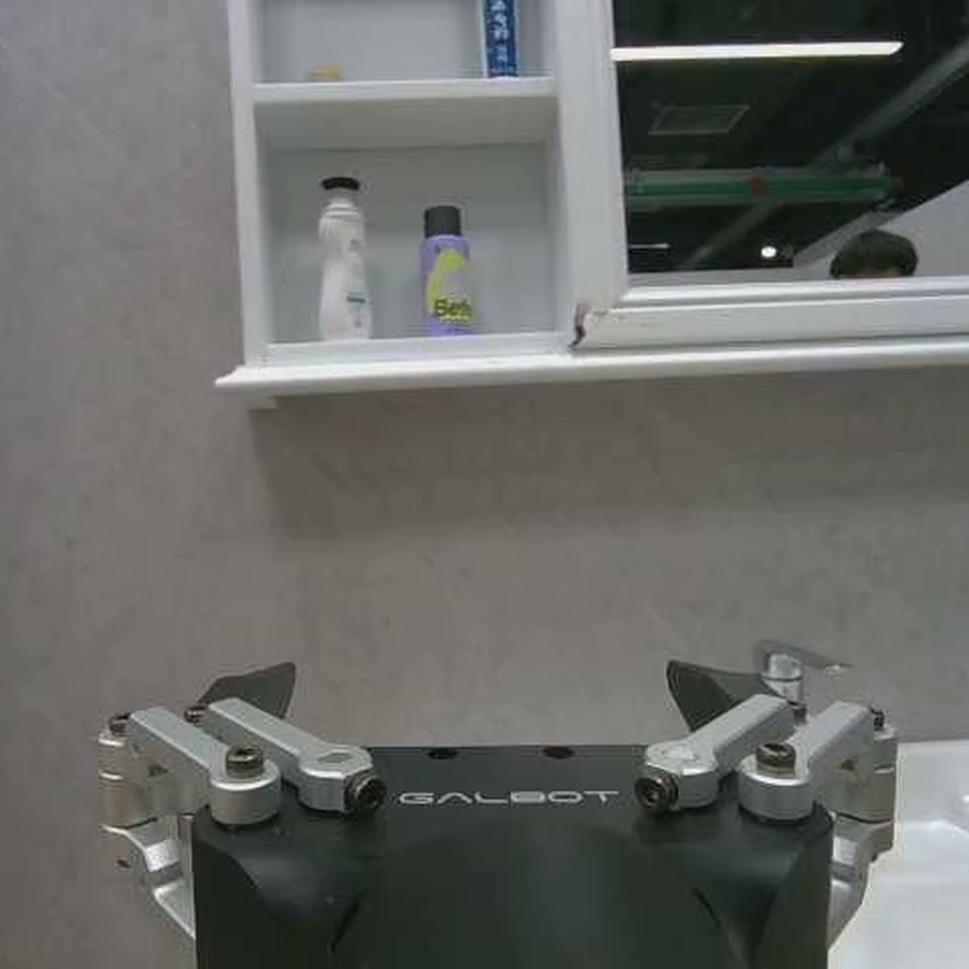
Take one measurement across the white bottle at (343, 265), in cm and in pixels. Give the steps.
Actual span ≈ 4.6 cm
Edges: (342, 176), (345, 337)
Span in the image = sqrt((345 - 342)^2 + (337 - 176)^2) = 161 px
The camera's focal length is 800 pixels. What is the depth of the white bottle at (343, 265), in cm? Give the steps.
Distance = focal length * actual span / span in the image = 800 * 4.6 / 161 = 22.9 cm
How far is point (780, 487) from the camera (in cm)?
25.2
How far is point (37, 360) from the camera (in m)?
0.244
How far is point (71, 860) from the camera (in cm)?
24.4
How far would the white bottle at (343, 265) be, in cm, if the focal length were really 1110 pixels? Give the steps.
Distance = focal length * actual span / span in the image = 1110 * 4.6 / 161 = 31.7 cm
